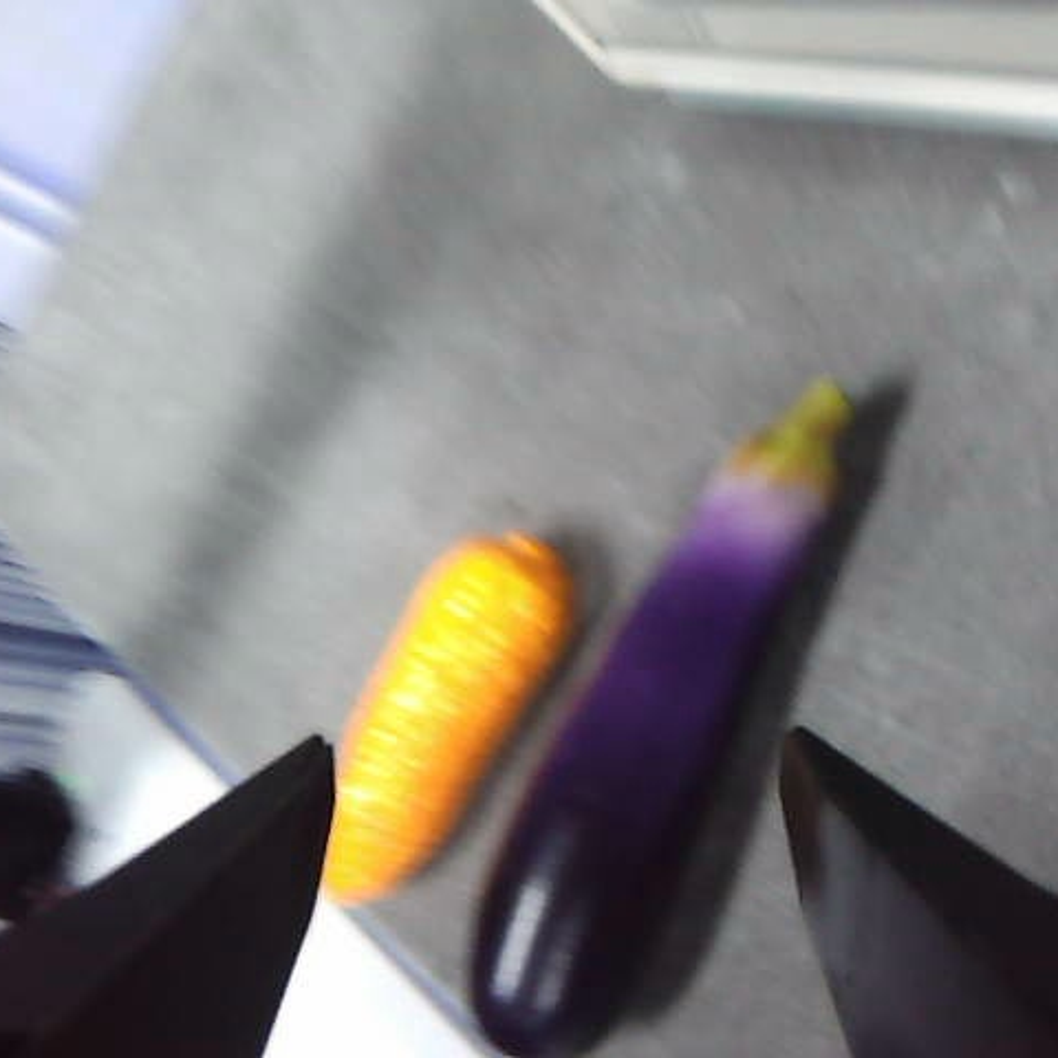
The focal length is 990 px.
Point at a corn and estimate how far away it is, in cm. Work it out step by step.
Position in the image: (439, 706)
Endpoints: (337, 903), (535, 539)
Span in pixels = sqrt((535 - 337)**2 + (903 - 539)**2) = 414 px
True span ~ 13.7 cm
Distance = focal length * true span / span in pixels = 990 * 13.7 / 414 = 32.8 cm
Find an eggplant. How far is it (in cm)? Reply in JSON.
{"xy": [660, 730], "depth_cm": 25.7}
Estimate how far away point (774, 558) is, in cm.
26.9
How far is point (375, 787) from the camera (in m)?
0.320
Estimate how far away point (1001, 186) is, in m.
0.285
